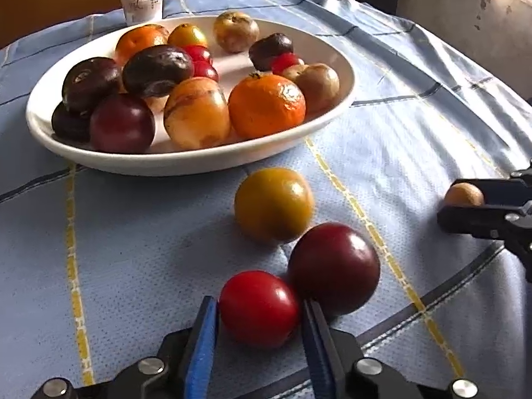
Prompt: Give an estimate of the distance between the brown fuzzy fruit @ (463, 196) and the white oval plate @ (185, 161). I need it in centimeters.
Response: 15.9

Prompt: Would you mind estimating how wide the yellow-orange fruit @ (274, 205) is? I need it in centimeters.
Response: 3.7

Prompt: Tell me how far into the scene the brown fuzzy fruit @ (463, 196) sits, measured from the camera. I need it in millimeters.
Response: 165

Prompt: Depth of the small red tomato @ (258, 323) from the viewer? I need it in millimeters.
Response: 112

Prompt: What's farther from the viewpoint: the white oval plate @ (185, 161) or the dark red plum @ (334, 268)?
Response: white oval plate

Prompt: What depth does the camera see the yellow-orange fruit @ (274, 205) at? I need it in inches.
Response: 5.5

